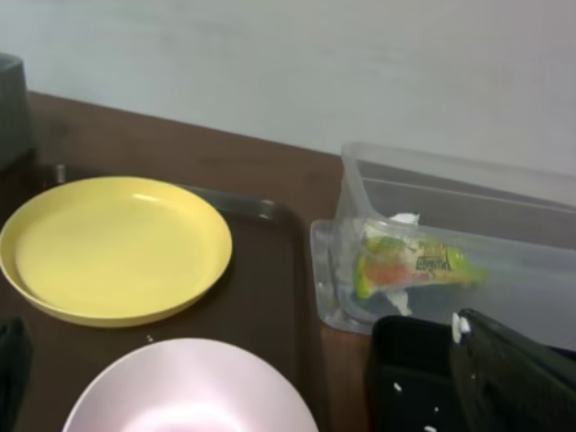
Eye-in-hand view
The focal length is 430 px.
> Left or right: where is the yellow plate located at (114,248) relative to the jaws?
Left
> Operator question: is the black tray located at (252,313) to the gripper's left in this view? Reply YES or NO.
NO
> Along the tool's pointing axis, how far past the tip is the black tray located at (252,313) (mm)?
186 millimeters
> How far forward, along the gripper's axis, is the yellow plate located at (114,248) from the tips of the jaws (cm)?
23.8 centimeters
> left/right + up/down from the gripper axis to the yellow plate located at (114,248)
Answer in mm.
Left 102 millimeters, then down 122 millimeters
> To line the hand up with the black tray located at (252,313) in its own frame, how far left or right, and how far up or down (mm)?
Right 14 millimeters, then down 147 millimeters
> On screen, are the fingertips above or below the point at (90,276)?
Below
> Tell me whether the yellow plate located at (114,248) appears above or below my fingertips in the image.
Above
